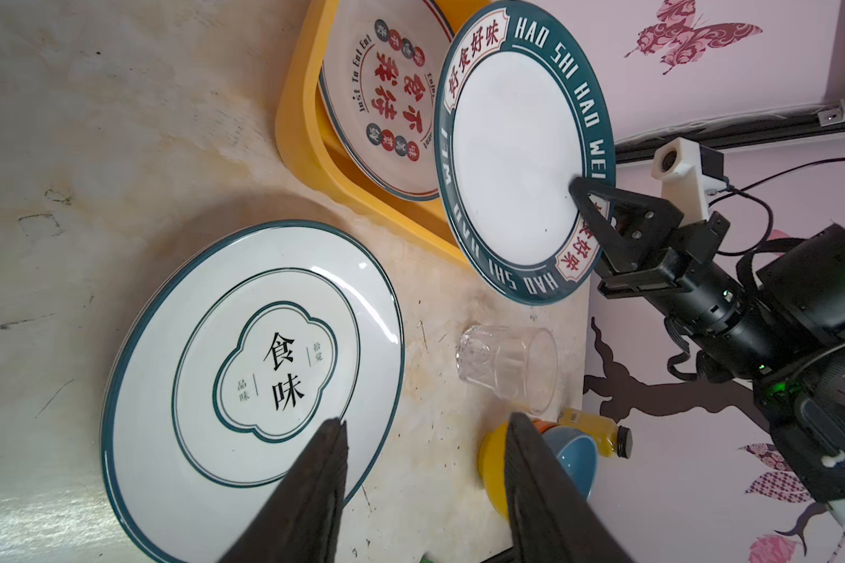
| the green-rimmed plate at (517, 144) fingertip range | 22.7cm. |
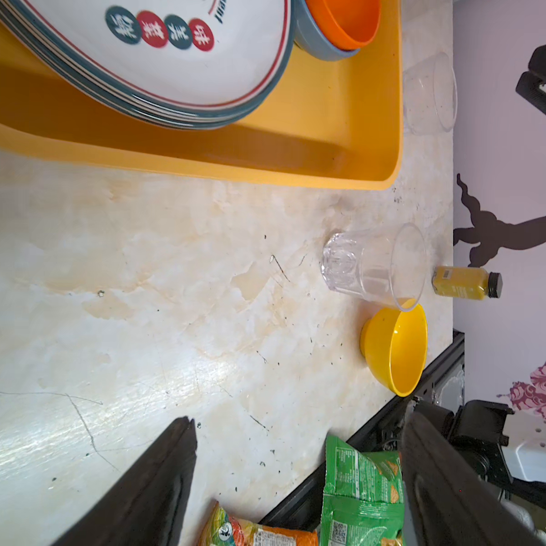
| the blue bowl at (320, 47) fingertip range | 29.6cm. |
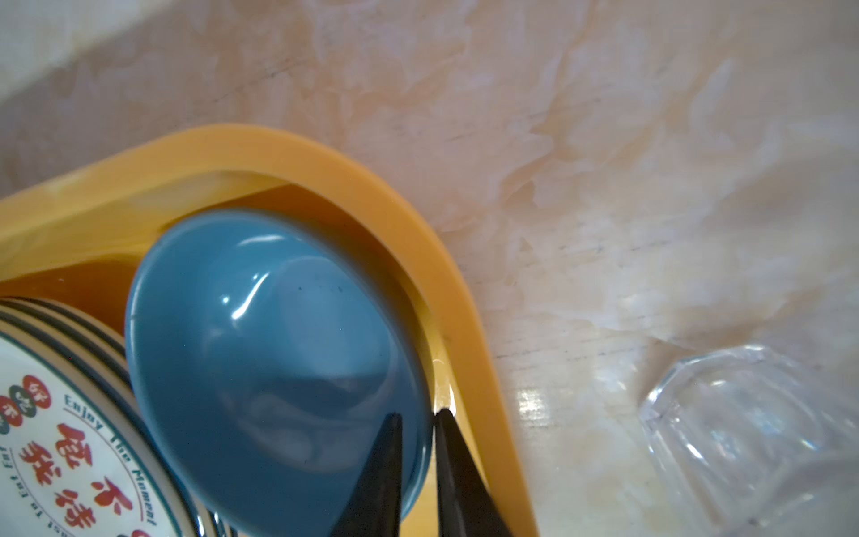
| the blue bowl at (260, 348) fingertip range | 8.5cm. |
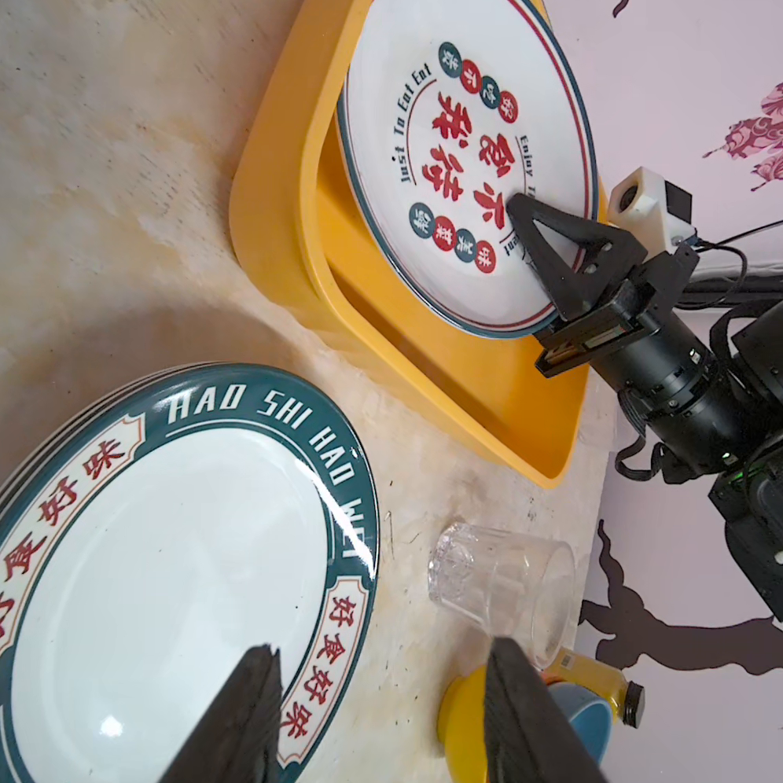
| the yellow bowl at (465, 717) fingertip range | 38.9cm. |
